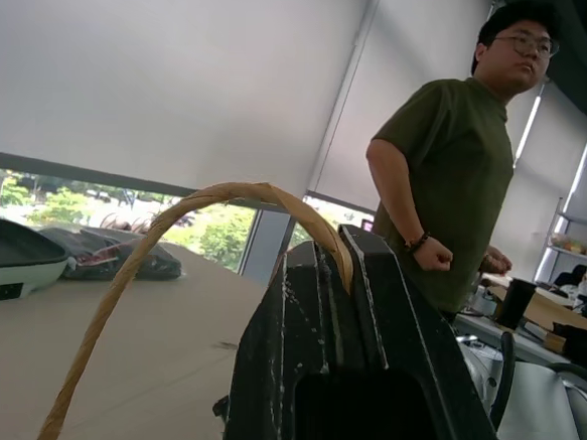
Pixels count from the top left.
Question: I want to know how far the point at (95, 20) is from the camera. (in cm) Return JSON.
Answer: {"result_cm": 77.7}

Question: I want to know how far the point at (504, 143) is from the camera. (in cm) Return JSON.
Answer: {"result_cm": 110.3}

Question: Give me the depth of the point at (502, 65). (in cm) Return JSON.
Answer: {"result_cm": 106.7}

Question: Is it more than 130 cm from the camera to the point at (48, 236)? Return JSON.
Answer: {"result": false}

